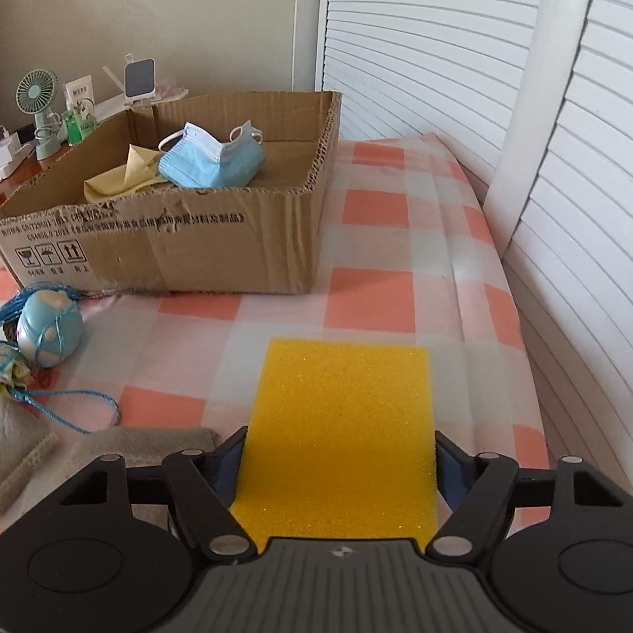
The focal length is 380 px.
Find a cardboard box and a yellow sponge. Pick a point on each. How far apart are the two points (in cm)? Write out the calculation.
Cardboard box: pixel (252, 239), depth ≈ 19.9 cm
Yellow sponge: pixel (339, 445), depth ≈ 11.8 cm
Offset in the image plane ≈ 10.4 cm
Depth offset = 19.9 − 11.8 = 8.1 cm
Straight-line distance = √(offset in the image plane² + depth offset²) = √(10.4² + 8.1²) = 13.2 cm
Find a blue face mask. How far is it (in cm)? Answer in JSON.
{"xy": [201, 161], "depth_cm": 26.0}
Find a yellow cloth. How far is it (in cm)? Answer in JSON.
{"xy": [125, 179], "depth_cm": 27.0}
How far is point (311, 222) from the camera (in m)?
0.194
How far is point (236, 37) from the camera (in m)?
0.671
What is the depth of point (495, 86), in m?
0.311
